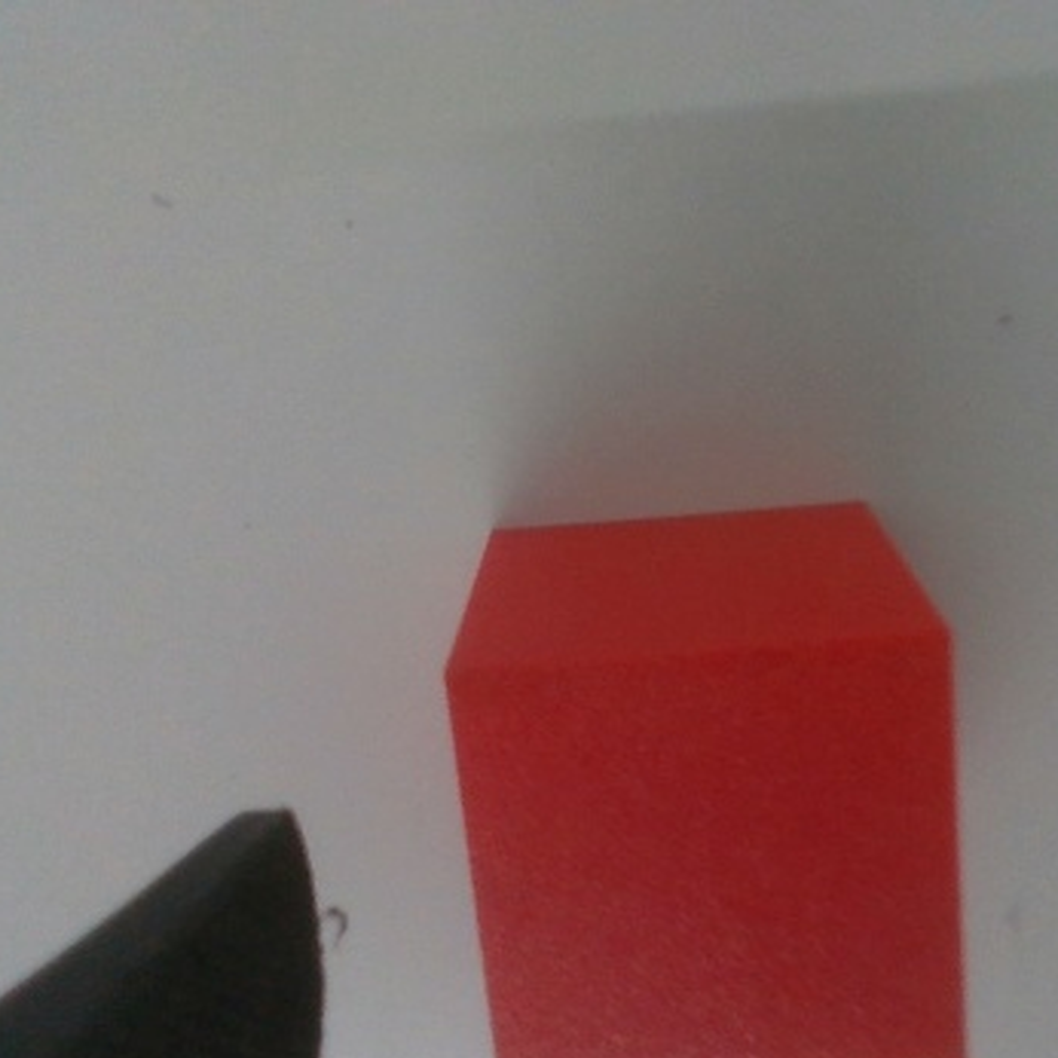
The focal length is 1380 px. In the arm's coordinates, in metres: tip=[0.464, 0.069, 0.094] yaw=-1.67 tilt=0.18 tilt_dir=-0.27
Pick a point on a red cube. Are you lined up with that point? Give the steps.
Red cube: at (704, 655)
Where the gripper would land: (751, 842)
Offset right in the image ≈ -0.003 m
Offset up in the image ≈ 0.018 m
Image right, in the arm's axes = (cos(yaw), sin(yaw)) = (cos(-1.67), sin(-1.67)) = (-0.099, -0.995)
Image up, in the arm's axes = (-sin(yaw), cos(yaw)) = (0.995, -0.099)
Move = offset right × image right + offset up × image up = -0.003 × (-0.099, -0.995) + 0.018 × (0.995, -0.099) = (0.018, 0.001) m
New position = tip + move = (0.464, 0.069) + (0.018, 0.001) = (0.482, 0.070) m
Length of the move = √(0.018² + 0.001²) = 0.018 m
Lined up (within 0.02 m)? 0.018 < 0.02, so yes
